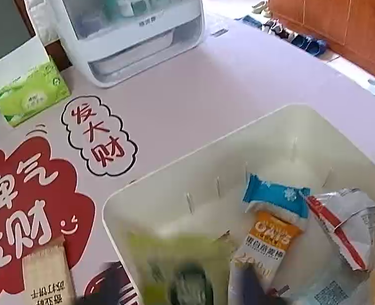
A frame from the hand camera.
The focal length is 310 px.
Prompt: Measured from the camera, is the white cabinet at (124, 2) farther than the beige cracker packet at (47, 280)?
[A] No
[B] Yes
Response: B

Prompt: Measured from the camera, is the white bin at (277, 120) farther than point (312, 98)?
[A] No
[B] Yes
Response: A

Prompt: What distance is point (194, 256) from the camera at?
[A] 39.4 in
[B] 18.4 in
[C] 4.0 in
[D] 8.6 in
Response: C

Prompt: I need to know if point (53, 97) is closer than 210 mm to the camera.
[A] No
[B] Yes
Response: A

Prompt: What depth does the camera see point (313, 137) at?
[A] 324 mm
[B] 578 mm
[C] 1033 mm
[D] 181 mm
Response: A

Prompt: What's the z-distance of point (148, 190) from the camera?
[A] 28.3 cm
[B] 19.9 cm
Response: A

